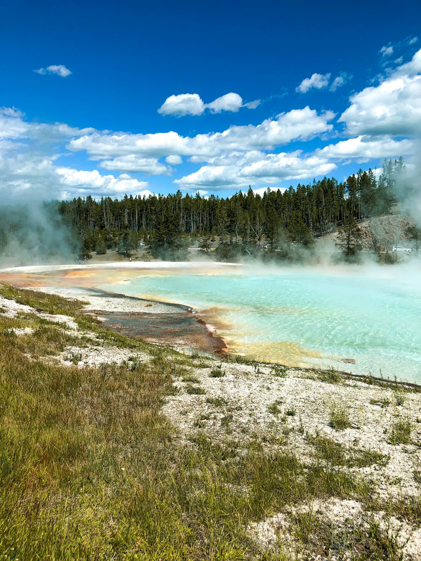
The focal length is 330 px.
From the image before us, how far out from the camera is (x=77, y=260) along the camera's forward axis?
7425 centimetres

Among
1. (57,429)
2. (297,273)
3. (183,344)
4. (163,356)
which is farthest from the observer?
(297,273)

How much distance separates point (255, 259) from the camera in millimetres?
71312

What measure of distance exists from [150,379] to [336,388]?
5.60 metres

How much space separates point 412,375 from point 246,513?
11433mm

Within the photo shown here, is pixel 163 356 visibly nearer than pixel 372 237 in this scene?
Yes

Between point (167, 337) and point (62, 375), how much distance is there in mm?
8944

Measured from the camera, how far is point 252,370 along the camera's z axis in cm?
1168

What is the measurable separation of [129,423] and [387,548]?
445 centimetres

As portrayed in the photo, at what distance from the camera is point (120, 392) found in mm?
8133

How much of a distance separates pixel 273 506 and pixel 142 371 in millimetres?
6605

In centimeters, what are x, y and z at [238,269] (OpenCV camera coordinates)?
(481, -181, 5728)

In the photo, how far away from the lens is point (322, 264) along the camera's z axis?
64.4 metres

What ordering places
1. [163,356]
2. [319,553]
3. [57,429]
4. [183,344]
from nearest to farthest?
[319,553] < [57,429] < [163,356] < [183,344]

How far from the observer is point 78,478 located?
4.30 m

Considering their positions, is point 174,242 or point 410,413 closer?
point 410,413

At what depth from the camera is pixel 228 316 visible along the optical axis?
22391mm

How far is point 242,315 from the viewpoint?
22.6m

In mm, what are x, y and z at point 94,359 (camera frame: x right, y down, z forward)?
(-3914, 2647, 11219)

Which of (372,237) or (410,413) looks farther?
(372,237)

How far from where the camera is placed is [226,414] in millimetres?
7684

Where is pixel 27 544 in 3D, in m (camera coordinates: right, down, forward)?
(-1.58, 2.28, 2.88)

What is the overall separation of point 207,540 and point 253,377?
734 cm
